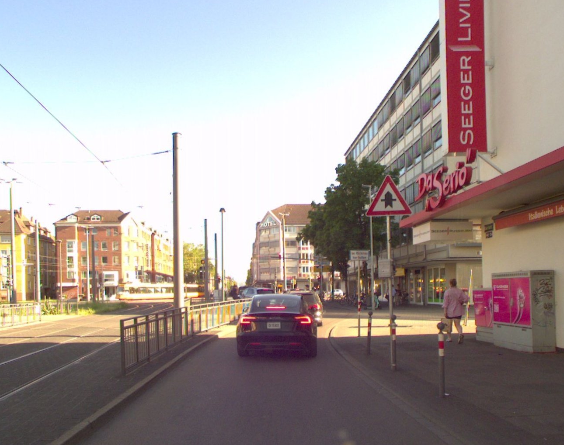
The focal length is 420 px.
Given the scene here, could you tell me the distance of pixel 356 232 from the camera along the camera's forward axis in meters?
32.3

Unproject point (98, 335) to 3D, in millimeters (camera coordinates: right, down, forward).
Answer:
(-6091, 3649, 13124)

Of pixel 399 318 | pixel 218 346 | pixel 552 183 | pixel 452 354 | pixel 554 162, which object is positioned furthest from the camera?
pixel 399 318

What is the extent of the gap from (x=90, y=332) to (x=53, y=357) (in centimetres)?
593

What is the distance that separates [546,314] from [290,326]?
5.36m

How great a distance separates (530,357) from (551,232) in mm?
2697

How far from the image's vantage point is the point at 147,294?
252ft

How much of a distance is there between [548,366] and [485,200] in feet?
12.5

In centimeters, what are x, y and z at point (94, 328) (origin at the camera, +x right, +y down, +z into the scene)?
(-734, 406, 1556)

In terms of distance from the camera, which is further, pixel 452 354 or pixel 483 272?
pixel 483 272

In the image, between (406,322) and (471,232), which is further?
(406,322)

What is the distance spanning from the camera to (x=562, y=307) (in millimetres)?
9019

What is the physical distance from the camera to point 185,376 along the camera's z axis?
7.08 meters

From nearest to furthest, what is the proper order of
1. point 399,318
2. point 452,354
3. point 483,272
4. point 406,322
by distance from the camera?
point 452,354
point 483,272
point 406,322
point 399,318

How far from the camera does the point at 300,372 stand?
7485mm

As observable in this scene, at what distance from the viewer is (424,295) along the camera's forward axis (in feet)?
110

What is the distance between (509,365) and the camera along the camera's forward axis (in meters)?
7.72

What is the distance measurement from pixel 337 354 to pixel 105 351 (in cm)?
552

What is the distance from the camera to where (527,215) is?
31.9 feet

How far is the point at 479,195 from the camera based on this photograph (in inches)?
373

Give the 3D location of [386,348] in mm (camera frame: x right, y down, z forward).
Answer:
(2504, 3049, 10195)

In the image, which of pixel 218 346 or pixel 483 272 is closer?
pixel 218 346

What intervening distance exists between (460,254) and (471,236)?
18.8 meters
